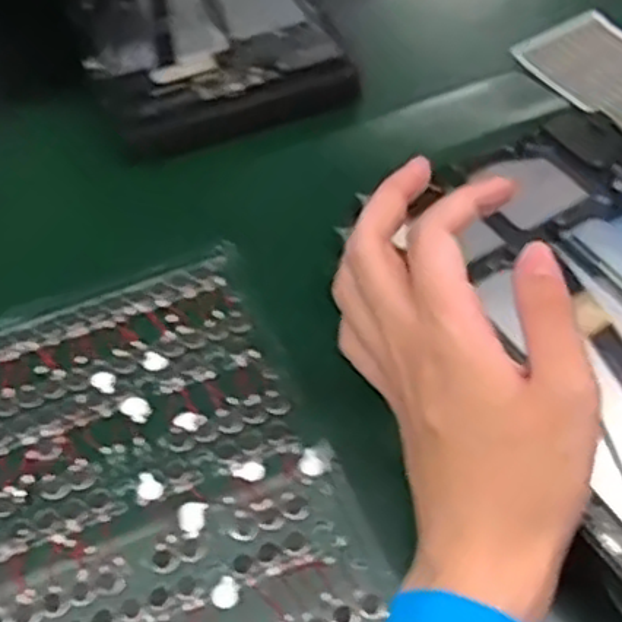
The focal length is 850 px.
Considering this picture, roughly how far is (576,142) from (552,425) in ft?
0.641

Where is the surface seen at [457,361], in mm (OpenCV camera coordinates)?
(50, 17, 294)

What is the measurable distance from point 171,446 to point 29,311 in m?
0.109

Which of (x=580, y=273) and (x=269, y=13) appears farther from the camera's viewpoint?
(x=269, y=13)

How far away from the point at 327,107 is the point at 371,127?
0.030 m

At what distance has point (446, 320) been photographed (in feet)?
0.966

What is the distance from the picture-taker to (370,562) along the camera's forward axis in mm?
353

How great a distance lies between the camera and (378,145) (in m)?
0.519

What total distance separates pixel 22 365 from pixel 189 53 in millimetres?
234

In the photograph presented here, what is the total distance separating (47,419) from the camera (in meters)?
0.395

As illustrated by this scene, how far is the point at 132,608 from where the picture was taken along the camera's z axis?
343 millimetres

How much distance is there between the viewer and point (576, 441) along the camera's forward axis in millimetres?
287

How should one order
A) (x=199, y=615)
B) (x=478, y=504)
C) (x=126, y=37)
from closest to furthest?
(x=478, y=504) → (x=199, y=615) → (x=126, y=37)

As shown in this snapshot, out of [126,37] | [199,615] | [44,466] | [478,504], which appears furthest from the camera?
[126,37]

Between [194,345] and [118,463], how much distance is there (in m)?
0.070

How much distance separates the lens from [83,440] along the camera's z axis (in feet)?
1.281

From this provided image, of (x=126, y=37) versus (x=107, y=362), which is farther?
(x=126, y=37)

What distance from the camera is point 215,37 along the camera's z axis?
1.764ft

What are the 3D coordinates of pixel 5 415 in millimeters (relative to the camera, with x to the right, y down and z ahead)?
(-144, 49, 396)

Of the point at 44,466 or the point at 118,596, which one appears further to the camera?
the point at 44,466

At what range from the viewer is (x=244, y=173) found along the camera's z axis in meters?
0.523

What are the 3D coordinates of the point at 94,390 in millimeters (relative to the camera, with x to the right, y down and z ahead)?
(-103, 38, 403)

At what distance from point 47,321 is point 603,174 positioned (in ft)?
0.925
